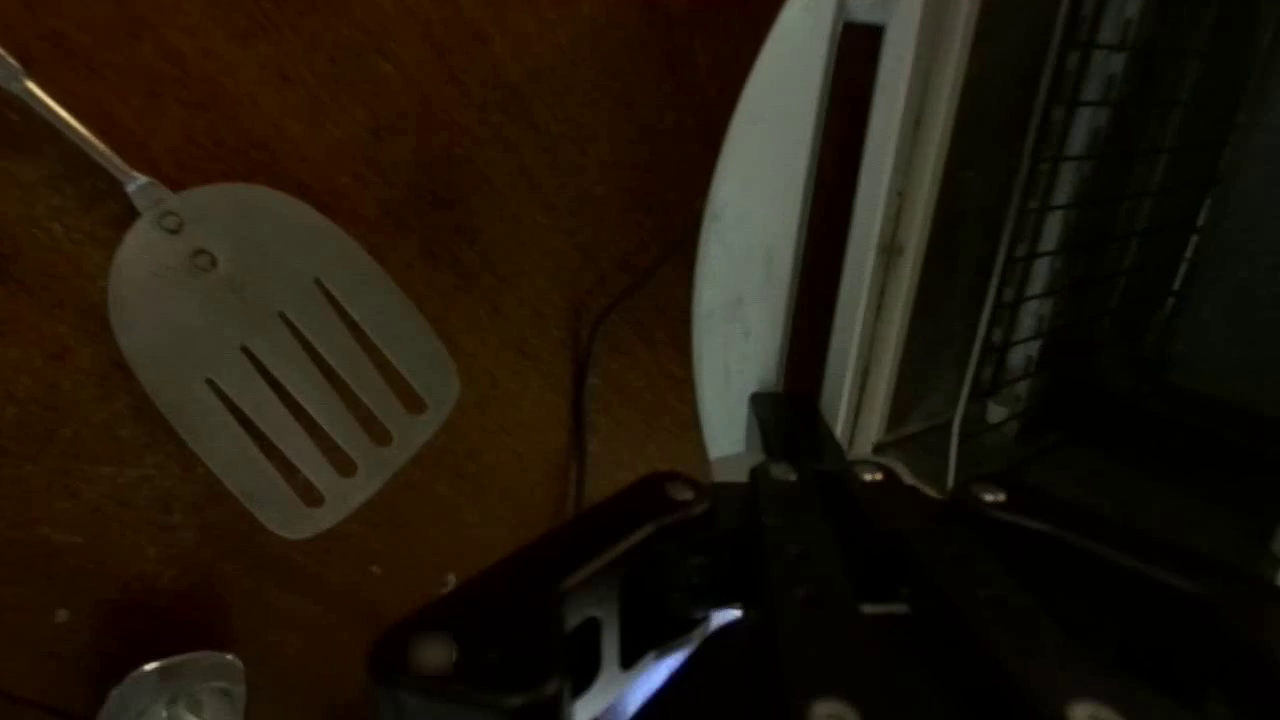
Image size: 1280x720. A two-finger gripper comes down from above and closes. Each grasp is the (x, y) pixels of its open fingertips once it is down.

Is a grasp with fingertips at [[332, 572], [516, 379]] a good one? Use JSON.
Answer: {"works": false, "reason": "misses"}

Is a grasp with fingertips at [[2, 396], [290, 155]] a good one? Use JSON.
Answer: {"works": false, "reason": "slips"}

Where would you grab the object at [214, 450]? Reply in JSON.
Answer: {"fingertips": [[173, 478], [421, 277]]}

